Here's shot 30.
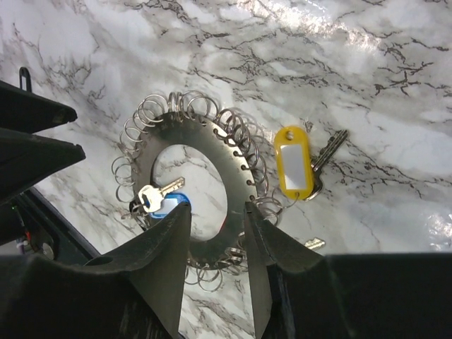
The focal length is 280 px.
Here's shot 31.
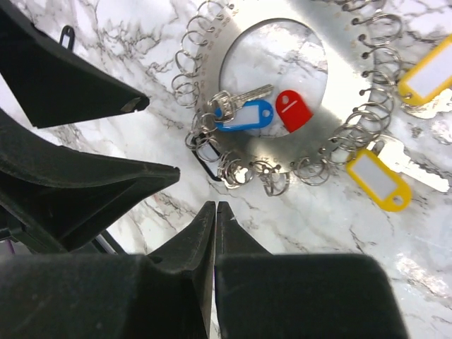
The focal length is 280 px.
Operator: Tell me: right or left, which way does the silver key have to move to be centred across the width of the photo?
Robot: left
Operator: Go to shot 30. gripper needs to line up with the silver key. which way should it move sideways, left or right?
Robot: left
